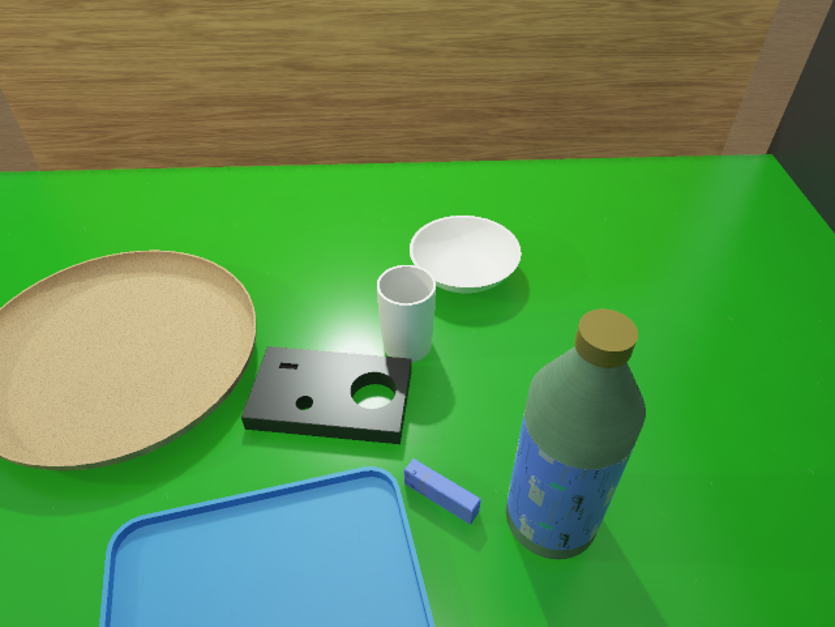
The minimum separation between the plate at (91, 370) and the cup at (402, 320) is 0.110 meters.
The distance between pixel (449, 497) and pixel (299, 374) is 0.169 meters.
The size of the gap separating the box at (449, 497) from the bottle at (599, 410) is 0.019 meters.
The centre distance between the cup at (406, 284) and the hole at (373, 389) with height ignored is 0.071 meters.
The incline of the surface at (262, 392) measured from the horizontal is 0°.
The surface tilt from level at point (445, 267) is 0°.
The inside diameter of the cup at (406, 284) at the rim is 0.045 meters.
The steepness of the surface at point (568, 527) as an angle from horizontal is 90°.
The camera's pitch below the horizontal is 45°.
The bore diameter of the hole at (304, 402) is 0.015 meters.
